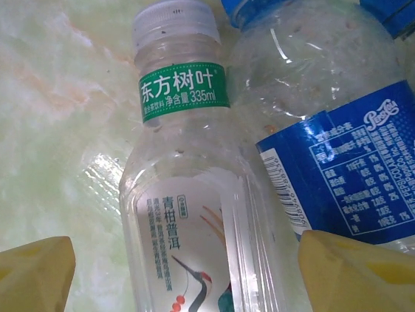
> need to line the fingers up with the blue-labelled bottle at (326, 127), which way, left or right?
right
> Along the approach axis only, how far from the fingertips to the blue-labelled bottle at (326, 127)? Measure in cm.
1.1 centimeters
